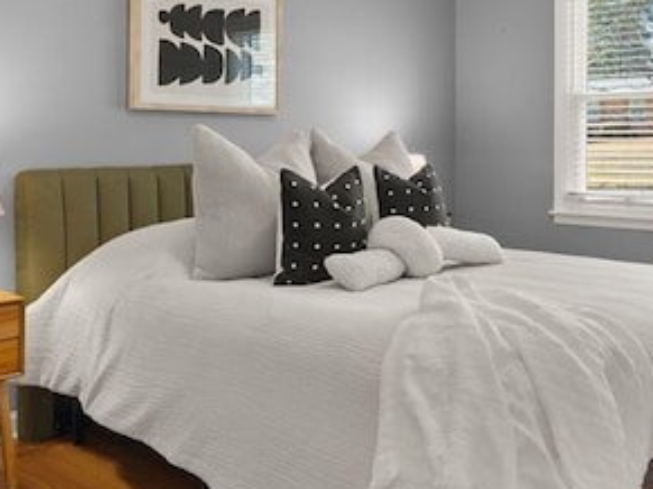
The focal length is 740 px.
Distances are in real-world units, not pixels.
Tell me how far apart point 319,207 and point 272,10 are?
1.70 m

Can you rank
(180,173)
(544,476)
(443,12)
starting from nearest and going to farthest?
(544,476), (180,173), (443,12)

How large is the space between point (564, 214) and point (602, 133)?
561 millimetres

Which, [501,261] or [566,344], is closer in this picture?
[566,344]

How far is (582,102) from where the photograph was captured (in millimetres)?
4385

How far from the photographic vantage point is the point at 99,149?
349 cm

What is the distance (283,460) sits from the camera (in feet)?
6.64

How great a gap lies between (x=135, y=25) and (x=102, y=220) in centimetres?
90

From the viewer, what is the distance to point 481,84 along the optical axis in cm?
491

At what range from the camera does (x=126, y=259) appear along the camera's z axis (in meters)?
2.96

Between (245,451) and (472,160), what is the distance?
10.9ft

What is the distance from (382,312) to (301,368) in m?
0.27

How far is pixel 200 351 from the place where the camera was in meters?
2.37

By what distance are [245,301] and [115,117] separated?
5.01 ft

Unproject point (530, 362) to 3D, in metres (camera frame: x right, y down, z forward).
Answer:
(0.48, 0.28, 1.69)

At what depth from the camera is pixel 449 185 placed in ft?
16.9

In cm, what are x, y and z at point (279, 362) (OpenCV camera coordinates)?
(-11, 32, 208)

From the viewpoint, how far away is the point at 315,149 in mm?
3263

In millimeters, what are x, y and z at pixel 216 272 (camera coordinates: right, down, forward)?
(-374, 97, 2782)

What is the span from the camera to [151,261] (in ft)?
9.55

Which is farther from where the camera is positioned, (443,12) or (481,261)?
(443,12)

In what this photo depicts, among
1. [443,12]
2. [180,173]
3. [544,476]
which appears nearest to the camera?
[544,476]
